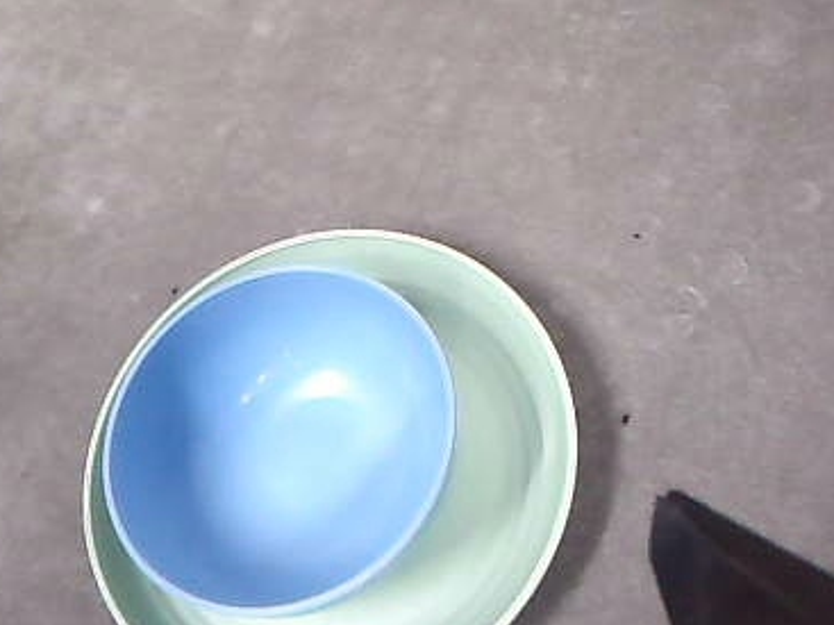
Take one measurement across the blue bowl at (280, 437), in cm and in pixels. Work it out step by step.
Actual size ≈ 13.2 cm
Edge pixels: (279, 271), (279, 612)
Size in pixels = 612 - 271 = 341 px
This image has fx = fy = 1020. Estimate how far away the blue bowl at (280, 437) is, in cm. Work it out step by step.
Depth = focal length * actual size / size in pixels = 1020 * 13.2 / 341 = 39.5 cm
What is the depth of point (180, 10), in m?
0.604
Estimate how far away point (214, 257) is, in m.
0.499
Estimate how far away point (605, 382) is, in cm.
40.3
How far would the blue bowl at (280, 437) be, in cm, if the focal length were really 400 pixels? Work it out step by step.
Depth = focal length * actual size / size in pixels = 400 * 13.2 / 341 = 15.5 cm
